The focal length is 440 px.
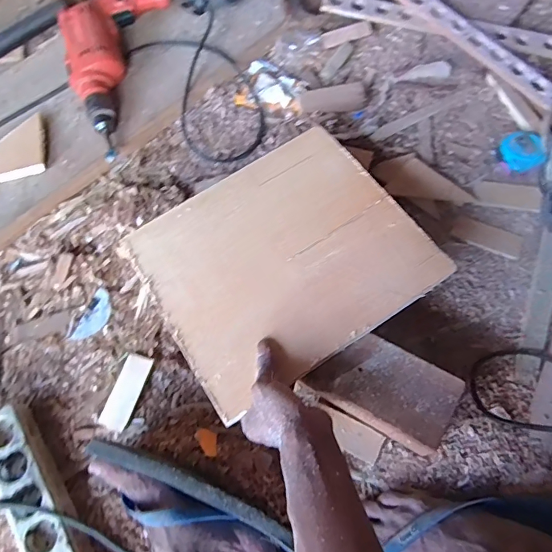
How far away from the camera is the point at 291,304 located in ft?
1.71

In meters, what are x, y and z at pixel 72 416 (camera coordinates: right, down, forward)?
(-0.268, 0.185, 0.580)

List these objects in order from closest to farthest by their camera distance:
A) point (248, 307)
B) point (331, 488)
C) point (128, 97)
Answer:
1. point (331, 488)
2. point (248, 307)
3. point (128, 97)

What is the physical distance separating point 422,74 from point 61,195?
2.055 ft

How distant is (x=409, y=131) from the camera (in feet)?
2.36

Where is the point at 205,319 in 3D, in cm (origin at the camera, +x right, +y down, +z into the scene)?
(-8.4, 5.2, 52.5)

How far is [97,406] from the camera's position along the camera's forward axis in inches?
22.85

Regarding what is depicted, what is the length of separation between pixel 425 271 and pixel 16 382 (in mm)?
559

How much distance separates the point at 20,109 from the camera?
73.7 centimetres

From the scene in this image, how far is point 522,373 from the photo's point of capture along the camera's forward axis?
544 millimetres

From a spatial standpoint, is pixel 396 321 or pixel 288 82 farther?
pixel 288 82

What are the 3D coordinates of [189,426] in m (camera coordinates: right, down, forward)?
(-0.110, 0.189, 0.556)

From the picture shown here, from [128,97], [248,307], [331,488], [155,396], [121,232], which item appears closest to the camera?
[331,488]

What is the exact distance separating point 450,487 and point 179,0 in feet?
2.86

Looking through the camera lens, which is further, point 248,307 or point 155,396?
point 155,396

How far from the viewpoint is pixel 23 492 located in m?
0.51

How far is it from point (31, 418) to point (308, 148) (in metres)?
0.52

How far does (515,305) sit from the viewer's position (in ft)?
1.95

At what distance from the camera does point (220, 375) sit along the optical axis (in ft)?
1.62

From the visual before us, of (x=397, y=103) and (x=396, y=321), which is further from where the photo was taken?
(x=397, y=103)

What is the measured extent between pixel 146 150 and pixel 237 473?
0.51m

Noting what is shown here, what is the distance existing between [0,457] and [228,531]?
0.28 metres

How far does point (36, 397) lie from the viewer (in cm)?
59.3
